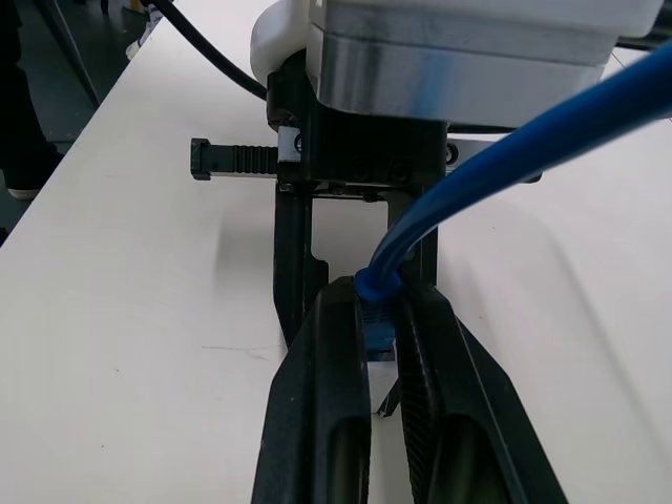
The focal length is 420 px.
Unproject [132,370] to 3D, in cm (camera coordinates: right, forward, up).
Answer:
(-6.2, 13.1, -3.8)

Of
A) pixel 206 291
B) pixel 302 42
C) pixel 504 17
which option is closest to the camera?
pixel 504 17

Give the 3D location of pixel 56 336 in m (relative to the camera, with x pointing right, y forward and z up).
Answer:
(-0.089, 0.135, -0.028)

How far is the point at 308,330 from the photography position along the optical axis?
7.4 centimetres

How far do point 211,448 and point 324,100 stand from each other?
0.10m

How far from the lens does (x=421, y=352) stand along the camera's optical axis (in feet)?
0.22

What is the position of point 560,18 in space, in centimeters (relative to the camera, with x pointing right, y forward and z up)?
(3.6, 6.3, 3.6)

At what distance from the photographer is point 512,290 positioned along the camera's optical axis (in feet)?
0.58

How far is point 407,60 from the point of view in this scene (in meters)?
0.07

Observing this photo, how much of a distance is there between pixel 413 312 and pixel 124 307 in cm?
11.0

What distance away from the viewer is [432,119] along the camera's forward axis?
70 millimetres

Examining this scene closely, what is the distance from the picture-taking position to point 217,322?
0.14m

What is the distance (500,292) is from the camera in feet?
0.58

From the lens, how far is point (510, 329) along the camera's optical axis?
166 millimetres

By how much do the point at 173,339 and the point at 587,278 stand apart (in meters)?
0.18

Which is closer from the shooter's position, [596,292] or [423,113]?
[423,113]

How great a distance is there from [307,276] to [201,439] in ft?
0.19

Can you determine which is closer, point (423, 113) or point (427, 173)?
point (423, 113)

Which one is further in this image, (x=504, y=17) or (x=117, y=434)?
(x=117, y=434)

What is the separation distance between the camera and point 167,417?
0.12m

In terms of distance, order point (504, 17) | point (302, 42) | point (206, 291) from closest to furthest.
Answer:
point (504, 17) → point (302, 42) → point (206, 291)

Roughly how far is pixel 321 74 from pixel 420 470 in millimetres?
67
